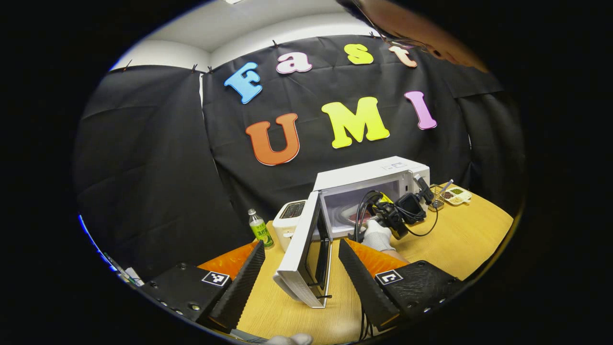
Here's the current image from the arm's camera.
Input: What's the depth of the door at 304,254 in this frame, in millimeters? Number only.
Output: 201
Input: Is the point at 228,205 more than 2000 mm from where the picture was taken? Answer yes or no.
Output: no
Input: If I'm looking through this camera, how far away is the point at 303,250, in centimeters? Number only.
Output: 20.1
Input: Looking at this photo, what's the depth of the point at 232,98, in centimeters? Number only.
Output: 76.8
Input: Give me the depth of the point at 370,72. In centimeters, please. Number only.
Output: 68.4
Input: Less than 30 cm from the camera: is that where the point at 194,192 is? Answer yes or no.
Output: no
